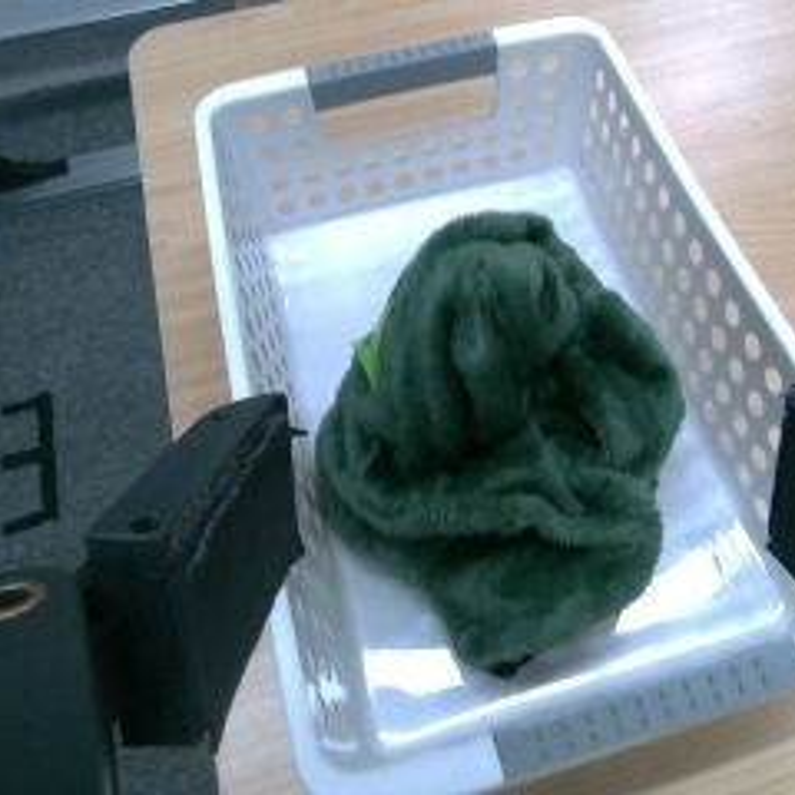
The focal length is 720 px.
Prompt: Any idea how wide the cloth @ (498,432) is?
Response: 11.7 cm.

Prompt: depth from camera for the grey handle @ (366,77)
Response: 29.3 cm.

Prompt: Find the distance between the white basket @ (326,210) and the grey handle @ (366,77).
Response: 6.9 cm.

